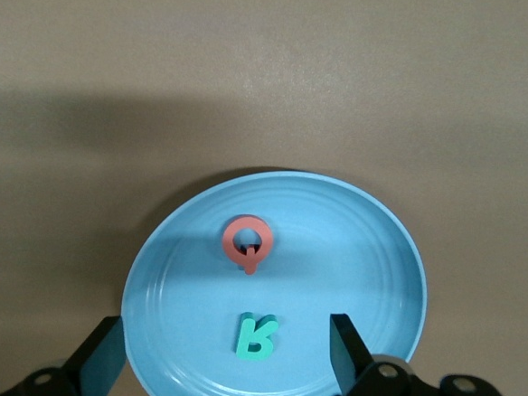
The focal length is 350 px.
Is the blue plate at (344, 256) to your left, gripper-wise? (Y/N)
Answer: N
Is the blue plate at (344, 256) beyond where the jaws end up after a 4 in advance along their pointing direction? (Y/N)
Answer: N
How far is the blue plate at (344, 256) displaced vertically from the end effector's aim, in the end effector frame? Tell me briefly.
Answer: About 0.3 in up.
